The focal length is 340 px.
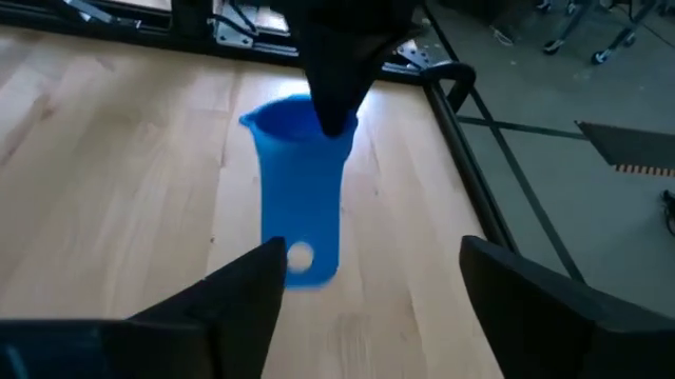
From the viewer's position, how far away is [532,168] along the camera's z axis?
1.941 metres

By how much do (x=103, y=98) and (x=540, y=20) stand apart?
14.071ft

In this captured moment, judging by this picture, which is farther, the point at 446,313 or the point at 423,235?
the point at 423,235

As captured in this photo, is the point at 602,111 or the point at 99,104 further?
the point at 602,111

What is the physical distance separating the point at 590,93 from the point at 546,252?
6.305 ft

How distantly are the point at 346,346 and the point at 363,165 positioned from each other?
0.213 meters

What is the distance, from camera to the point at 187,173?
1.154ft

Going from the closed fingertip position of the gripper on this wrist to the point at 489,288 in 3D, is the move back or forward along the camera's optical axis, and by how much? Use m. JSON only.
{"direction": "back", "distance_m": 0.021}

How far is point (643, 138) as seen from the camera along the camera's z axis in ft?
8.096

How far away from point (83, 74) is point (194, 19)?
0.495ft

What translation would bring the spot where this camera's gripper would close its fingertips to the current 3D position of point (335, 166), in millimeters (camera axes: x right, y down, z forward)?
(-12, -30, 56)

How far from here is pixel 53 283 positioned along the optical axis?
0.259 metres

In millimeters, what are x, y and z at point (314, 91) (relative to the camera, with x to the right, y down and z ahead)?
(-14, -58, 197)

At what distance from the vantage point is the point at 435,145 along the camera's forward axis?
480 millimetres

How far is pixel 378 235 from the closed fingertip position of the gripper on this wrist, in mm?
255

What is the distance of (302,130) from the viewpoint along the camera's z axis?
0.697 ft

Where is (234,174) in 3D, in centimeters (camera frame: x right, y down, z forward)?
(-11.2, -1.8, 36.5)

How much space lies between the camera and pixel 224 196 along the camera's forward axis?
0.345m

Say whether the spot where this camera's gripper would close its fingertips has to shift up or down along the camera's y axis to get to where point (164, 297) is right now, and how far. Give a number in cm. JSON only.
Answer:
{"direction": "down", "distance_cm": 6.7}

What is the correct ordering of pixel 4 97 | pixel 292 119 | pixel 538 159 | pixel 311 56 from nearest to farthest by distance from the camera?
1. pixel 311 56
2. pixel 292 119
3. pixel 4 97
4. pixel 538 159

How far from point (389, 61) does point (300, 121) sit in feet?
1.352

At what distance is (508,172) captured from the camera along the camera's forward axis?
6.138ft

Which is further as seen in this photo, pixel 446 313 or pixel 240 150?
pixel 240 150

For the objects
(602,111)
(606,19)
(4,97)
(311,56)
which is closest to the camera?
(311,56)

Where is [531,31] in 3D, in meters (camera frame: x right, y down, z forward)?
(1.892, -1.582, 3.342)

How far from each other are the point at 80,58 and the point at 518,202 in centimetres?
181.3

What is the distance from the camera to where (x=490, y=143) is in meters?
2.005
